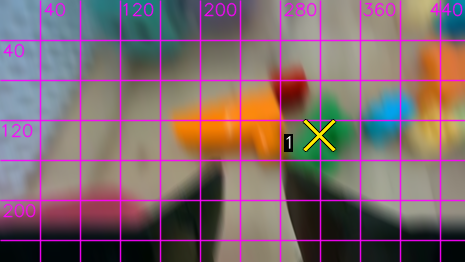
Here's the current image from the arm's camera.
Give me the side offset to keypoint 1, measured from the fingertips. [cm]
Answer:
right by 5.8
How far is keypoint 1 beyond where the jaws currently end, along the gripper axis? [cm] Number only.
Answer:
8.2
